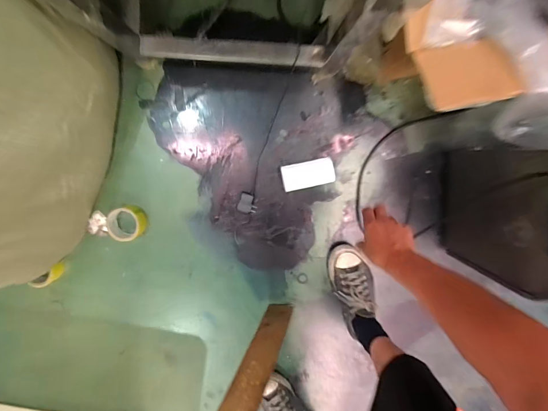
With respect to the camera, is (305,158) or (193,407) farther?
(193,407)

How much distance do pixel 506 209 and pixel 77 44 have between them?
0.933m

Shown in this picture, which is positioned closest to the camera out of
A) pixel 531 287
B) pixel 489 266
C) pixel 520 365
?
pixel 520 365

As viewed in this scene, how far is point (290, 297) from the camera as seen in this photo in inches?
37.48

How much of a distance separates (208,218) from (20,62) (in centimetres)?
54.8

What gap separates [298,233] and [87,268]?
24.16 inches

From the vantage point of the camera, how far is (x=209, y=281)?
0.966 metres

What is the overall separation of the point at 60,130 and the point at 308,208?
2.003 feet

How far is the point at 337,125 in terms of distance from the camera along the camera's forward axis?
34.37 inches

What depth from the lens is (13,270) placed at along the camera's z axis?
2.436 ft

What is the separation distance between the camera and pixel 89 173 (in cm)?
75.5

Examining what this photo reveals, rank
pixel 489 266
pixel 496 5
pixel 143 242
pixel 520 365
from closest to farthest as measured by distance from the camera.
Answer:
pixel 520 365 → pixel 496 5 → pixel 489 266 → pixel 143 242

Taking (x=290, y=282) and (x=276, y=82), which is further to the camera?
(x=290, y=282)

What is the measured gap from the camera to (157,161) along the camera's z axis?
88.0 centimetres

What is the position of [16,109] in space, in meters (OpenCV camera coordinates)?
(-0.447, -0.168, 0.539)

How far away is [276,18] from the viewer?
0.821 m

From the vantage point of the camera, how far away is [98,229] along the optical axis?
896mm

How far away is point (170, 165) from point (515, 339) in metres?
0.795

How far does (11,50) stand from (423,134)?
891 mm

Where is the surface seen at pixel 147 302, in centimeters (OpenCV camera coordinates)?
(-38.5, 29.6, 97.4)

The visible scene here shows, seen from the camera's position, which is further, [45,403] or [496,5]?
[45,403]

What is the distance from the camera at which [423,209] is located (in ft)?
2.996

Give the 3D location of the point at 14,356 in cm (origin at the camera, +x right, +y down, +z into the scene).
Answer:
(-77.4, 45.0, 92.1)
